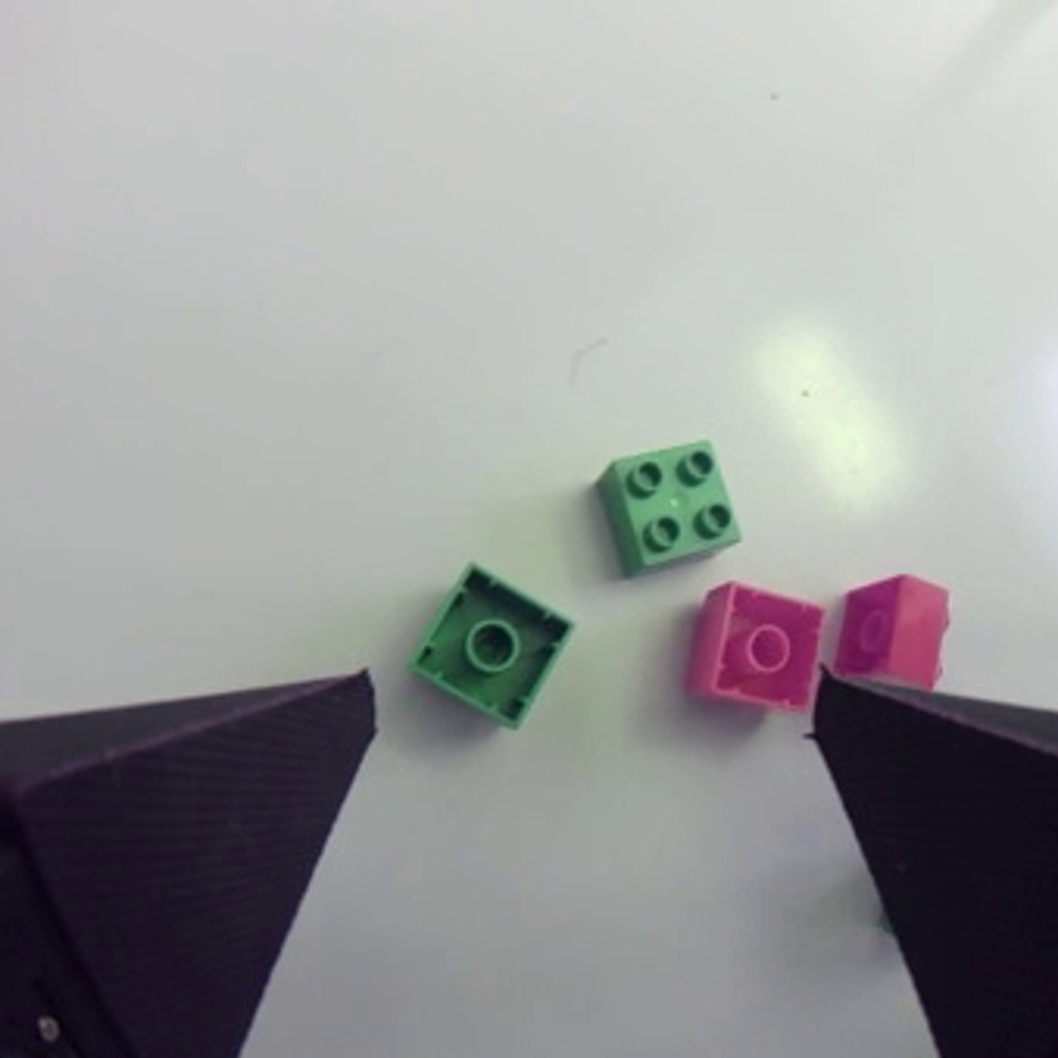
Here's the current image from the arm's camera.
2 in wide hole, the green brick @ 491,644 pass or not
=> yes
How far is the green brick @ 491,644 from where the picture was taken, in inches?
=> ~7.0 in
